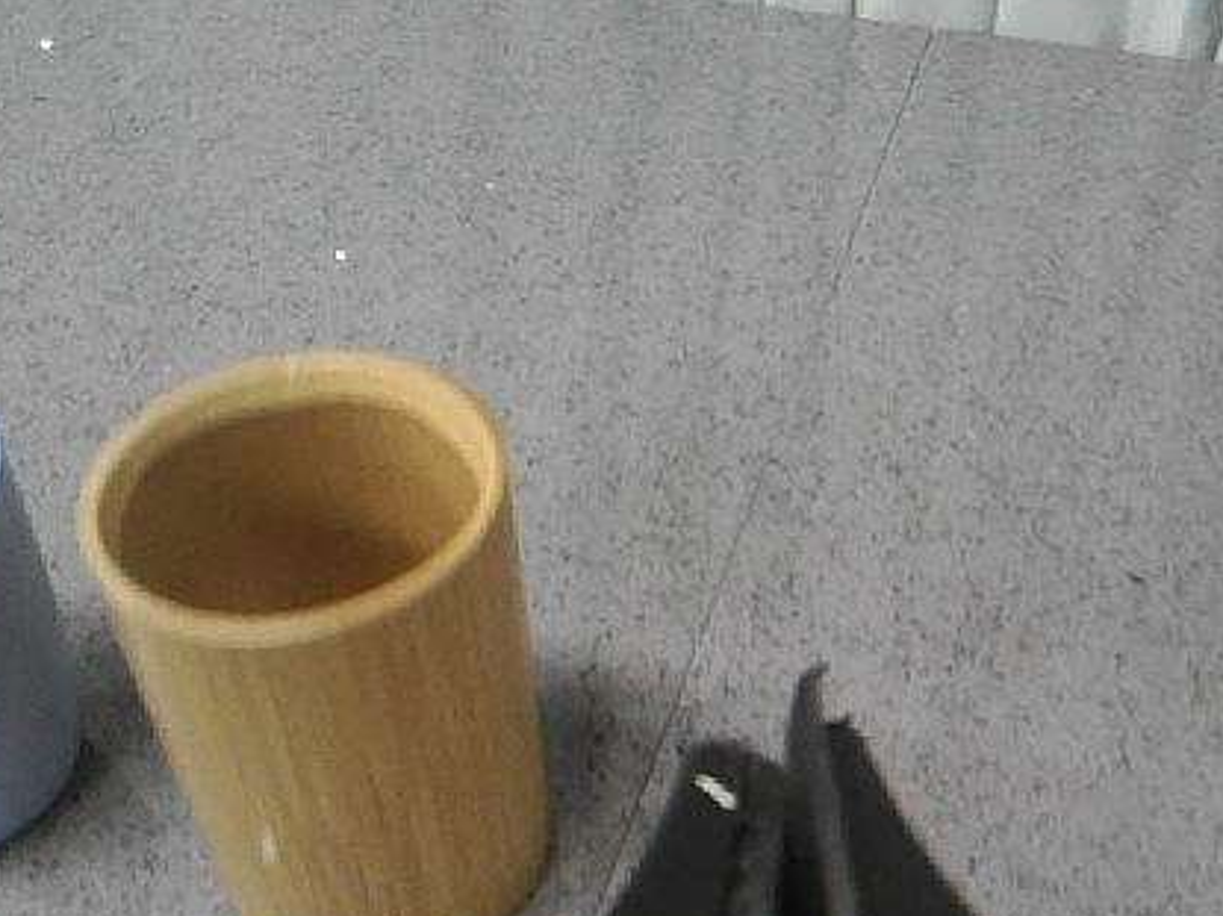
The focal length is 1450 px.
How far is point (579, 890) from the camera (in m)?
0.364
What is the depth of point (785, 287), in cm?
56.5
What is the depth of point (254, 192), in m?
0.607
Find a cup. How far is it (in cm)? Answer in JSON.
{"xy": [299, 531], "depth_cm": 33.8}
